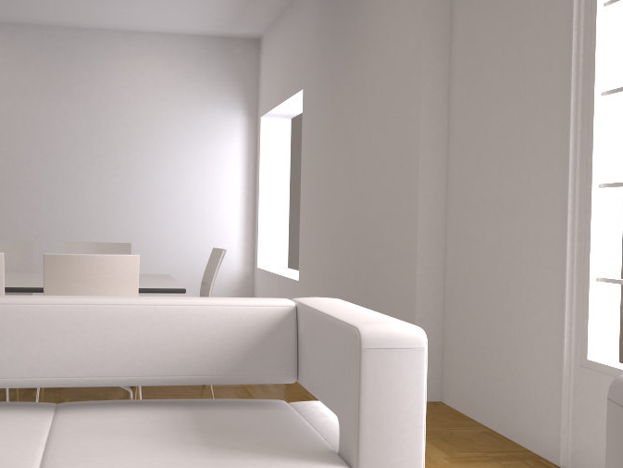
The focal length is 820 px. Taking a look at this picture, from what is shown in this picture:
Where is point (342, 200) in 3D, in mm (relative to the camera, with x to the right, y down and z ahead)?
(258, -275, 6806)

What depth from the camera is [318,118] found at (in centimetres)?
763

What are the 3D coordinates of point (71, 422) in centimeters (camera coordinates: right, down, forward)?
(-68, 54, 231)

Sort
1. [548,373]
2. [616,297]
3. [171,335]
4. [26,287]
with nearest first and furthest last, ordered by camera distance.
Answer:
[171,335], [616,297], [548,373], [26,287]

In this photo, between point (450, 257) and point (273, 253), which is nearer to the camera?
point (450, 257)

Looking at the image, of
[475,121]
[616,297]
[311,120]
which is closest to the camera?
[616,297]

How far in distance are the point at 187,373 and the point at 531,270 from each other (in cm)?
223

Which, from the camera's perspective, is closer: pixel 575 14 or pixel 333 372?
pixel 333 372

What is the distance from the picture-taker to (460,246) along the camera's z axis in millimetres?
4990

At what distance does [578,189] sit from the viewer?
376 cm

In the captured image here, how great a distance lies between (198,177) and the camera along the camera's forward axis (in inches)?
416

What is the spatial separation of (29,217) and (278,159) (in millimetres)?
3221

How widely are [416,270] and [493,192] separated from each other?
2.75ft

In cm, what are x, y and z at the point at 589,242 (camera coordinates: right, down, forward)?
(122, 4, 370)

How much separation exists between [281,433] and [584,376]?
6.31 ft

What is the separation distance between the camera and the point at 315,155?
7738mm

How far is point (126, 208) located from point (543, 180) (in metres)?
7.20

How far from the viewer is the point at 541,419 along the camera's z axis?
13.3 ft

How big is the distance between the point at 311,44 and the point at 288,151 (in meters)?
2.78

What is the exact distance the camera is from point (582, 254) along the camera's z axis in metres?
3.74

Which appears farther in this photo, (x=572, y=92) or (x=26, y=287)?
(x=26, y=287)

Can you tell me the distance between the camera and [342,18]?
22.8 feet

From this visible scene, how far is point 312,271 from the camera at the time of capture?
25.5 ft
